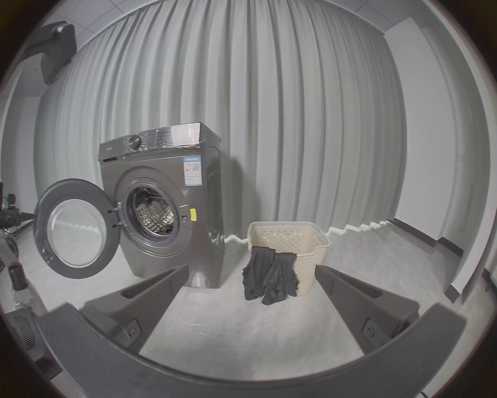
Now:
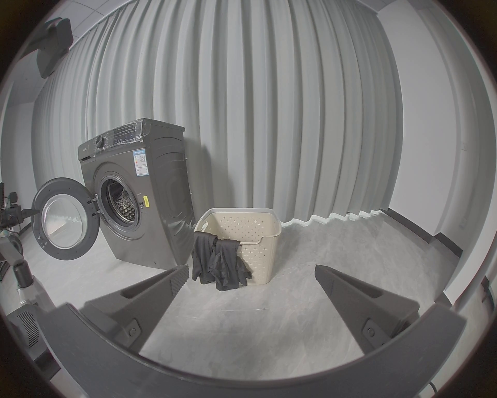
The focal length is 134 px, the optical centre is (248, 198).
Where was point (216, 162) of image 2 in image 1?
[247, 176]
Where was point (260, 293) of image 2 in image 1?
[303, 302]
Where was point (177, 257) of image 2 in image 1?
[216, 274]
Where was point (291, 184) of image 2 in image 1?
[315, 198]
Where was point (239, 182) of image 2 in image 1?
[267, 195]
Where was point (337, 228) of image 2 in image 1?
[354, 238]
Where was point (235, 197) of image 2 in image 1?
[262, 210]
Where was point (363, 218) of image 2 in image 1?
[373, 228]
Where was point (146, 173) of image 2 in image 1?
[198, 183]
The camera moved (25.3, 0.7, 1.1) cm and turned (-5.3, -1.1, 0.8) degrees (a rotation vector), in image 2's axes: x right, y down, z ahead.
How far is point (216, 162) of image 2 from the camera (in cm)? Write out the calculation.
Same point in image 1: (247, 176)
Lens distortion: small
Without the rotation = (247, 176) rotated by (5.3, 1.1, -0.8) degrees = (249, 163)
Shift in x = 249 − 216 = 33 px
Pixels from centre = 249 − 248 = 1 px
Depth = (focal length × move right − pixels from centre × move ahead) ÷ shift = (134 × 25.3 − 1 × 1.1) ÷ 33 = (3390.2 − 1.1) ÷ 33 = 3389.1 ÷ 33 = 102.7 cm
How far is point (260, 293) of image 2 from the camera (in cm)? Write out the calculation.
Same point in image 1: (303, 302)
Lens distortion: too large to triangulate
Depth by eye ≈ 60.5 cm
